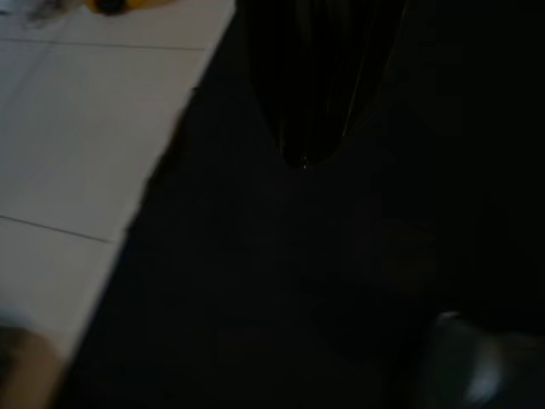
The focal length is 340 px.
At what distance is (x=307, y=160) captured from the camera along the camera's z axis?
10.4 centimetres

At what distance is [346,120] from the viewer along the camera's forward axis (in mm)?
91
